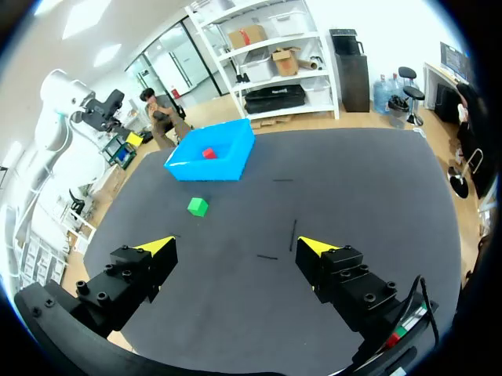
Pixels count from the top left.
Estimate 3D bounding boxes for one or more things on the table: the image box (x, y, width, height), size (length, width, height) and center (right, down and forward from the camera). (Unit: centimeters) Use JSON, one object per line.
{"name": "green cube", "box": [187, 197, 22, 20], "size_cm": [3.4, 3.2, 2.8], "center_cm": [-11.6, 4.7, 35.9]}

